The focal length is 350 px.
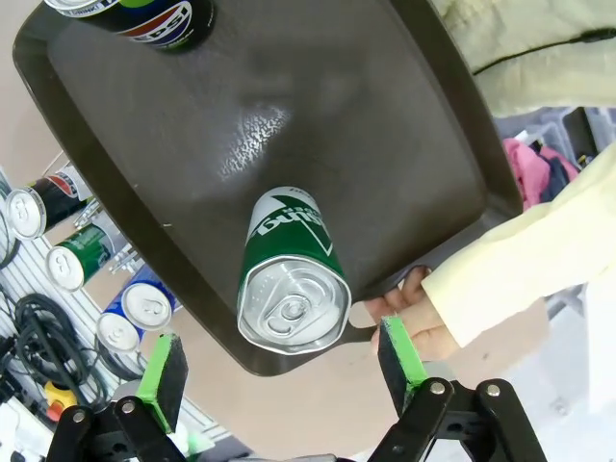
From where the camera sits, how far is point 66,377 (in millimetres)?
620

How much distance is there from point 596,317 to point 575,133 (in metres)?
1.088

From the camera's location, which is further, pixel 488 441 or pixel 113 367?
pixel 113 367

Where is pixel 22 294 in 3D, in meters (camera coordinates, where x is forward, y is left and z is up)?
(0.596, 0.643, -0.124)

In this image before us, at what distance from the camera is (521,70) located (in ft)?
1.335

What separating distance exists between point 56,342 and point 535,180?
1601mm

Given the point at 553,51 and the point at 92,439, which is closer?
the point at 92,439

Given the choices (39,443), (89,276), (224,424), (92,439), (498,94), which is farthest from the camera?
(39,443)

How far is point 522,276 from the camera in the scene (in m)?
0.236

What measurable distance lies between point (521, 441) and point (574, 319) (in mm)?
1955

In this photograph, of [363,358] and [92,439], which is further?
[363,358]

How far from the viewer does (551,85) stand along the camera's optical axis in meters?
0.356

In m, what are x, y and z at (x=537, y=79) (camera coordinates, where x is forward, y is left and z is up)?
(0.379, -0.320, 0.223)

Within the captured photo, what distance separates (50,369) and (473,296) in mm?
880

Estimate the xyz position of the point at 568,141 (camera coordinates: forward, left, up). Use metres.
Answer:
(1.209, -1.153, 0.435)

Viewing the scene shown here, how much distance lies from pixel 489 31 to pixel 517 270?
0.376 metres

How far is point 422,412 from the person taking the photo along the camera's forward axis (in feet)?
0.274

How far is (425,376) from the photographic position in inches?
3.91

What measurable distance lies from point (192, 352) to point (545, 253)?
1.553 feet

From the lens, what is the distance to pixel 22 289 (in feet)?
1.946

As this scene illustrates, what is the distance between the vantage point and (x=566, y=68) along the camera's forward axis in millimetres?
315

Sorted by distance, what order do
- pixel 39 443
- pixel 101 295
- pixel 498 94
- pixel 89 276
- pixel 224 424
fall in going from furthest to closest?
pixel 39 443, pixel 224 424, pixel 498 94, pixel 101 295, pixel 89 276

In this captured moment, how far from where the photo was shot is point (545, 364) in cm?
136.8
